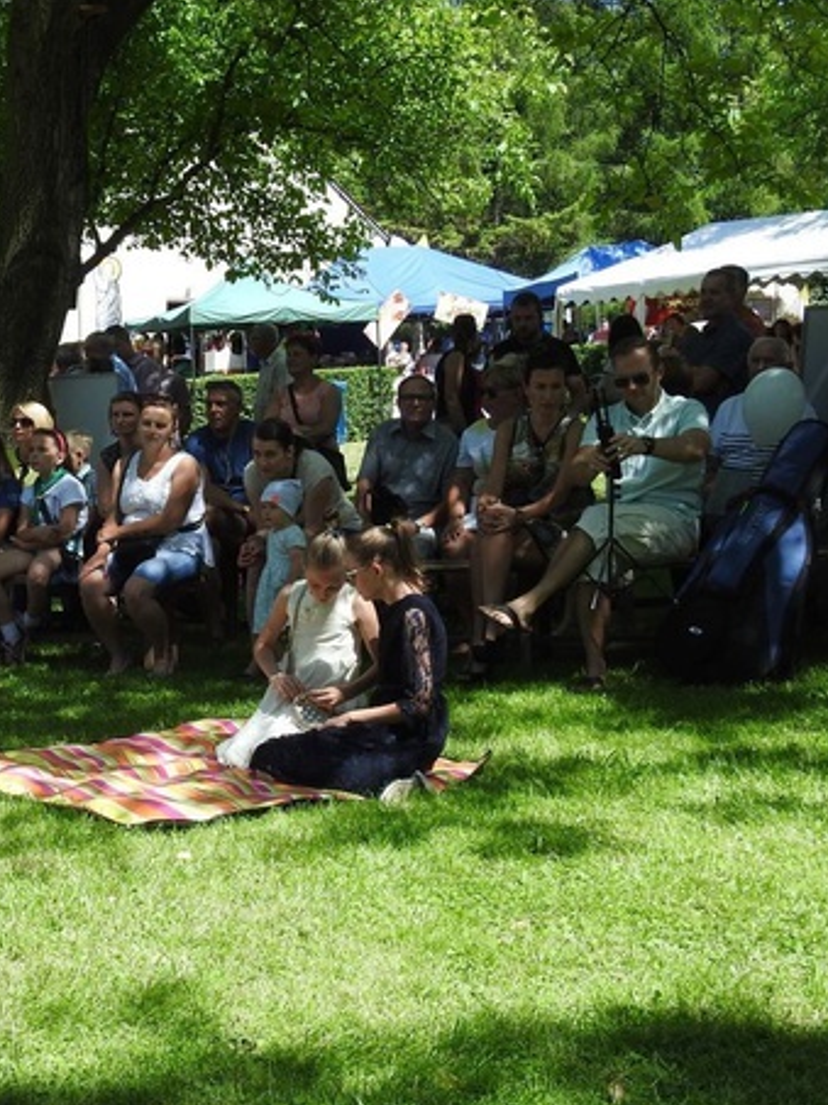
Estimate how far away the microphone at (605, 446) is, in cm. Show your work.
Edges: (601, 402), (614, 481)
Physical span parallel to the image plane ~ 36.5 cm
Apparent span = sqrt((614 - 601)**2 + (481 - 402)**2) = 80 px
Focal length ~ 1890 px
Depth = focal length * physical span / apparent span = 1890 * 36.5 / 80 = 862.3 cm
